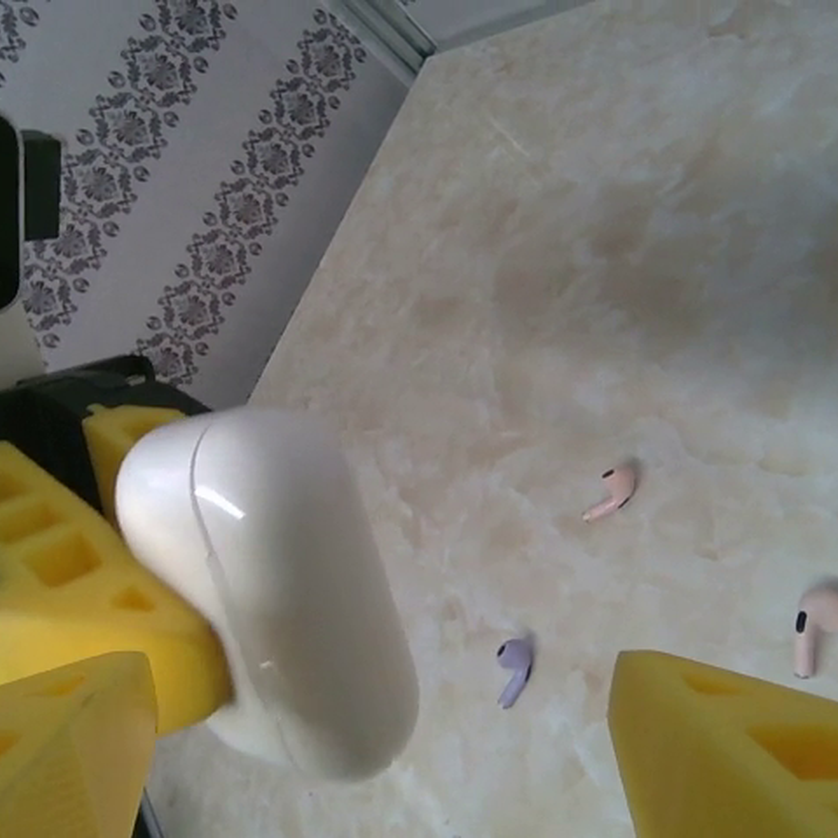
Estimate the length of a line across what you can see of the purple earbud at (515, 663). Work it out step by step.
Real size ~ 3.0 cm
Endpoints: (515, 638), (515, 700)
Size in pixels = 700 - 638 = 62 px
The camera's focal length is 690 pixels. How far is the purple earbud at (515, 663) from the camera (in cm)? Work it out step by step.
Distance = focal length * real size / size in pixels = 690 * 3.0 / 62 = 33.4 cm
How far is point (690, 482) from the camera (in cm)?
31.1
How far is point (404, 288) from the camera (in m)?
0.555
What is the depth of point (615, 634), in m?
0.308
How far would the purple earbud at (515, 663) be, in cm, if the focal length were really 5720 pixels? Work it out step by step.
Distance = focal length * real size / size in pixels = 5720 * 3.0 / 62 = 276.8 cm
